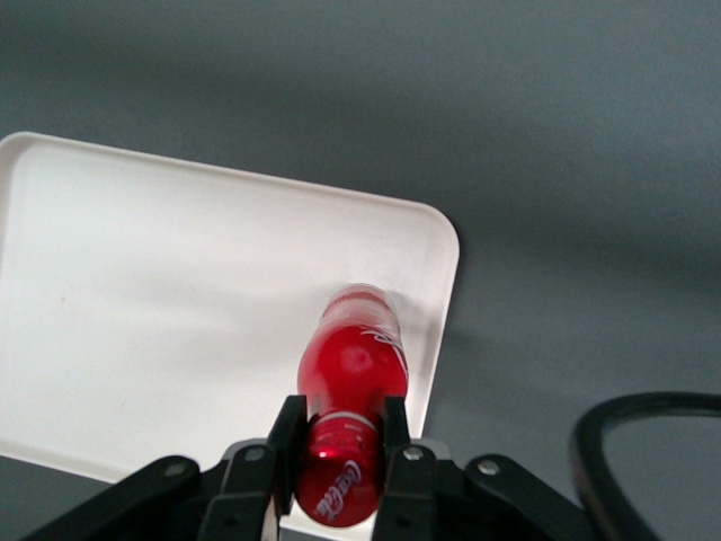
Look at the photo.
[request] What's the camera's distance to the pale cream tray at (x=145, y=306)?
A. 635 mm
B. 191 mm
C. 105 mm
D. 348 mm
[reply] D. 348 mm
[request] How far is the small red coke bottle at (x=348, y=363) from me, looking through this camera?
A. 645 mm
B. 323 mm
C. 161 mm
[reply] C. 161 mm
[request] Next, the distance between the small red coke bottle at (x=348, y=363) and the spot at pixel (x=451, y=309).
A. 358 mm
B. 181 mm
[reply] B. 181 mm
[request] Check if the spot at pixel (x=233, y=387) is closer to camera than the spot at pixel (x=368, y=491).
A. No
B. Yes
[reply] A. No
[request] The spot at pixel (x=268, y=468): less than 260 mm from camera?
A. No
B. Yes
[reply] B. Yes
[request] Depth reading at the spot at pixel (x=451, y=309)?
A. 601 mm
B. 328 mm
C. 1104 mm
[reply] B. 328 mm
